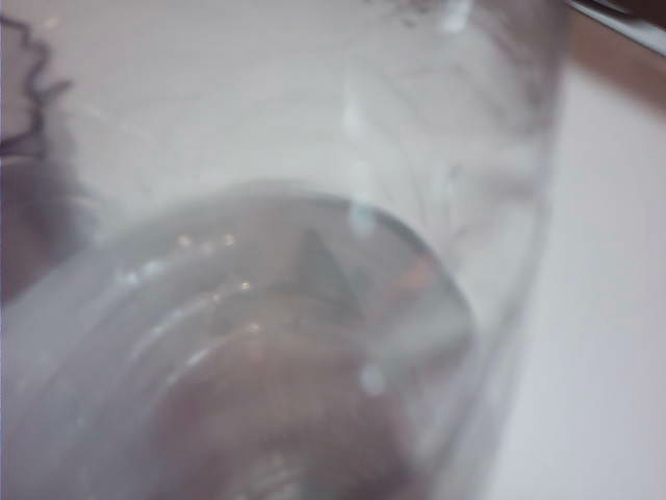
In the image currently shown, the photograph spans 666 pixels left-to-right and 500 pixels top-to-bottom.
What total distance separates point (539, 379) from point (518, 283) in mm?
47

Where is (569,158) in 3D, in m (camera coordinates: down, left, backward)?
(-0.057, -0.147, -0.303)

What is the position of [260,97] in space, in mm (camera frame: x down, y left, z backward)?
(-88, 46, -276)

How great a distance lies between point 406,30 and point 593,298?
228mm

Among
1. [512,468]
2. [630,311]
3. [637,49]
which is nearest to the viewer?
[512,468]

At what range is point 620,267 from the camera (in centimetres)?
25.6

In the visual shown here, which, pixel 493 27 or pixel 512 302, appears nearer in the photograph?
pixel 512 302

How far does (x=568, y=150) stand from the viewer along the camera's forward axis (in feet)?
1.010

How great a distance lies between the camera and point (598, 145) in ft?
1.051

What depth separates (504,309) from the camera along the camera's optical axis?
0.716 feet

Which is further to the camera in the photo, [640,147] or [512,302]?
[640,147]

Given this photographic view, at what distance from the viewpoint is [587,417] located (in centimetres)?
19.9

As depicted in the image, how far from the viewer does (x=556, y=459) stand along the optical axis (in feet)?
0.606

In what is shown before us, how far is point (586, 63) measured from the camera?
0.385 meters

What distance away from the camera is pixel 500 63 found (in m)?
0.349

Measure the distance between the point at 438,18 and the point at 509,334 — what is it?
264 millimetres

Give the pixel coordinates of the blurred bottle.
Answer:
(313, 261)

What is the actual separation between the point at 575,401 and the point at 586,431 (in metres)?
0.012
